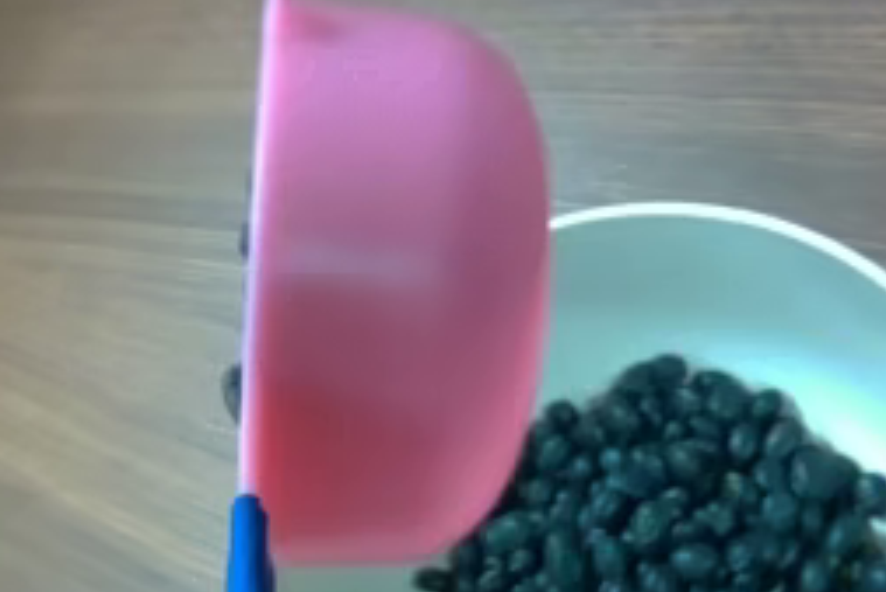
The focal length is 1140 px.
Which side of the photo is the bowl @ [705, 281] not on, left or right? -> left
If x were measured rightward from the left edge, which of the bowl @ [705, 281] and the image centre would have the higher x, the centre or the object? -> the object
